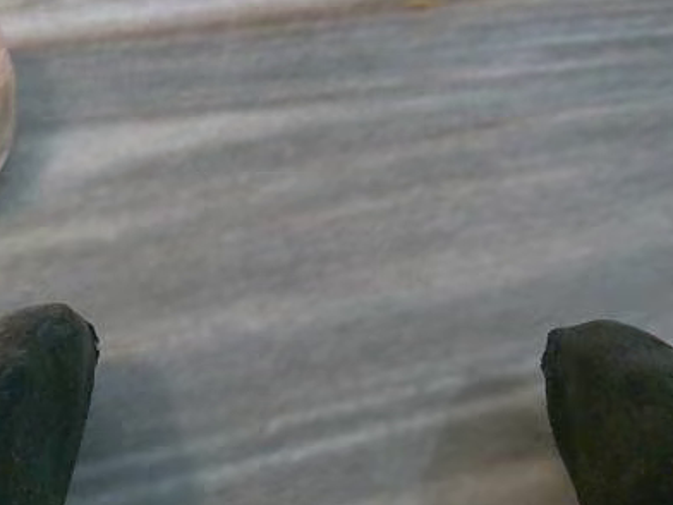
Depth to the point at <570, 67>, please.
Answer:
180 mm.
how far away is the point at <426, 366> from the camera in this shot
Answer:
Looks like 111 mm.
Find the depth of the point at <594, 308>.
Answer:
About 124 mm from the camera.
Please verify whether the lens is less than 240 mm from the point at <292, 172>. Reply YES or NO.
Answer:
YES
